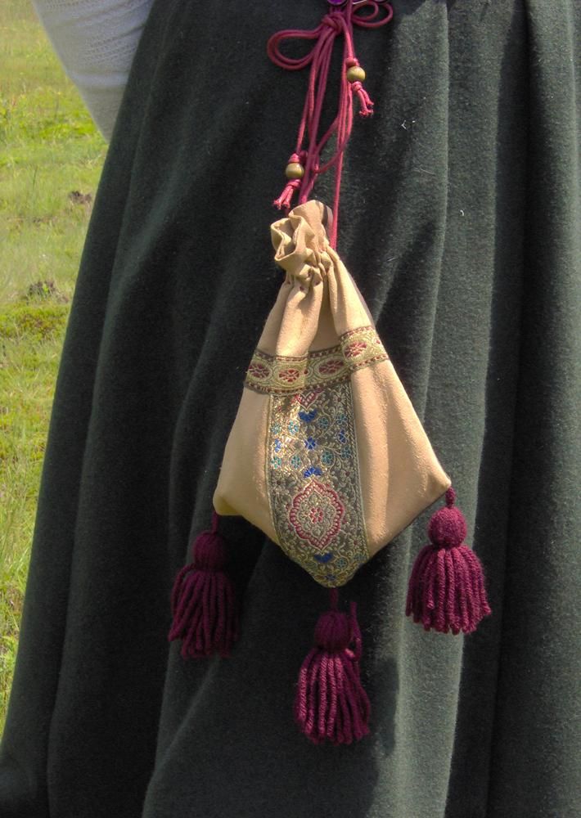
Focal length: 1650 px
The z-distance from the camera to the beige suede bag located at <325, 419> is 0.920 meters.
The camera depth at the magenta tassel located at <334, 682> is 0.937 meters.
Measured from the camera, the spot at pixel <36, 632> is 1.130 meters away.
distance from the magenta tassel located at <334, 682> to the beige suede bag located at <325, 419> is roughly 0.151 meters
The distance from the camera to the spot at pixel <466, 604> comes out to 0.943 meters.
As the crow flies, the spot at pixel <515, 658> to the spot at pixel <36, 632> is 0.326 meters.
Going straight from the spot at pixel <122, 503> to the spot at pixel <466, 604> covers 0.251 meters.
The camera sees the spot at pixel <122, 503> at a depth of 1.071 meters.
